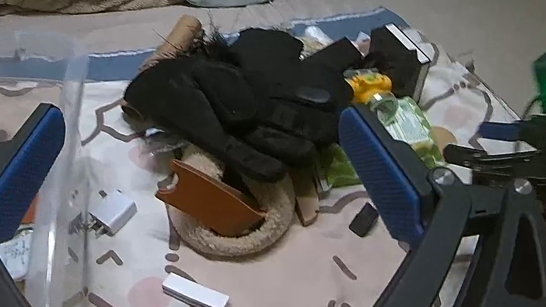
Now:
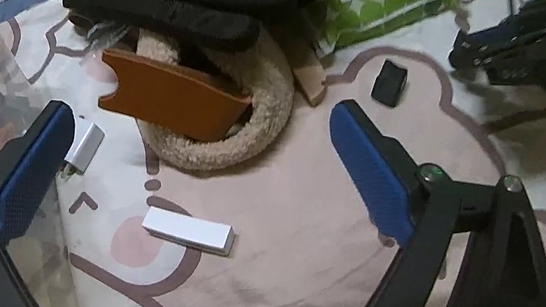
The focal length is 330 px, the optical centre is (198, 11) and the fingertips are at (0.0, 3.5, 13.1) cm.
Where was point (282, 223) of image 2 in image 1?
[264, 301]
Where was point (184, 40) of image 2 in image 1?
[229, 165]
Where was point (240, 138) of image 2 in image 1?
[249, 238]
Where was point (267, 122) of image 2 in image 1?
[272, 231]
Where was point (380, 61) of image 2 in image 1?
[362, 202]
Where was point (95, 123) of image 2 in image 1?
[133, 201]
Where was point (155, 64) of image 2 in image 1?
[208, 179]
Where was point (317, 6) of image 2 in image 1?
[326, 153]
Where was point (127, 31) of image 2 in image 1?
[184, 144]
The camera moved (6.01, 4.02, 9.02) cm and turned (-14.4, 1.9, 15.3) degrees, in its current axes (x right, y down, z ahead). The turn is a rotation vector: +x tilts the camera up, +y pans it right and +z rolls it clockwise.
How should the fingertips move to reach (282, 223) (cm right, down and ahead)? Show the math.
Match in image 1: (264, 301)
Lens distortion: too large to triangulate
Depth ≈ 19.9 cm
Right of the camera ≈ 6.1 cm
Down from the camera ≈ 15.4 cm
Offset = (right, down, depth) - fingertips = (6.1, 15.4, 19.9) - (0.0, 3.5, 13.1) = (6.1, 11.9, 6.8) cm
If I closed now, would that point be between the fingertips? no
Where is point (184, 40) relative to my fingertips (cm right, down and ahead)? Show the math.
Match in image 1: (229, 165)
Lens distortion: too large to triangulate
Depth ≈ 23.6 cm
Right of the camera = (x - centre x) * depth / focal length = (184 - 198) * 23.6 / 330 = -1.0 cm
Down from the camera = (y - centre y) * depth / focal length = (40 - 11) * 23.6 / 330 = 2.1 cm
Offset = (right, down, depth) - fingertips = (-1.0, 2.1, 23.6) - (0.0, 3.5, 13.1) = (-1.0, -1.4, 10.5) cm
If I closed now, would that point be between the fingertips? no
